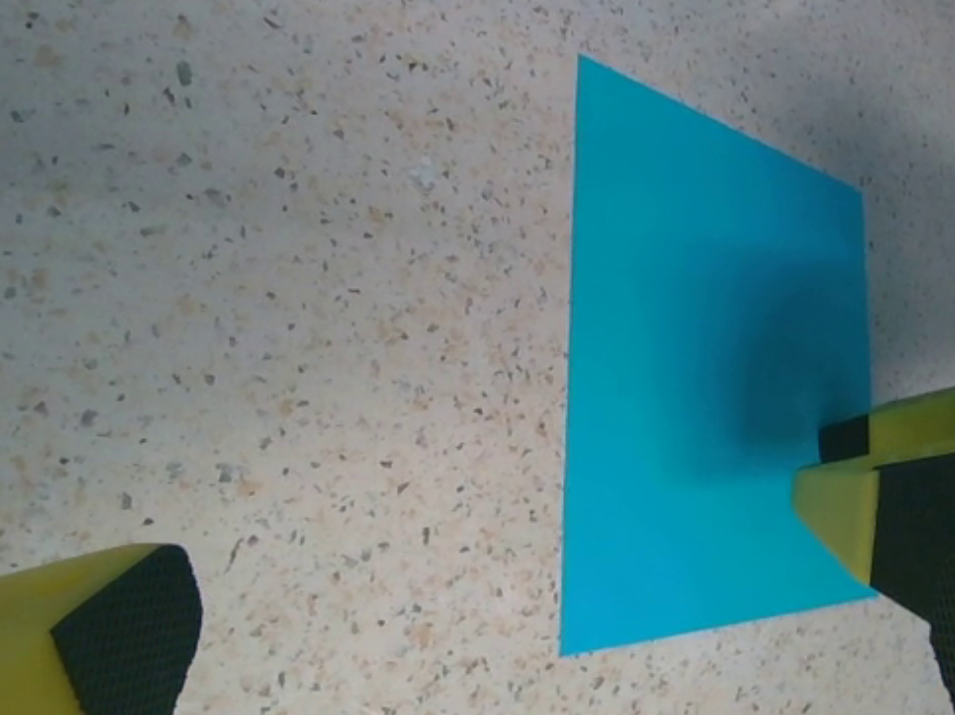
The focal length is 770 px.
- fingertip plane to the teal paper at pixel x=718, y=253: 20.6 cm
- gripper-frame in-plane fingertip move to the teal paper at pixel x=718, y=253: right by 5.8 cm and down by 4.5 cm
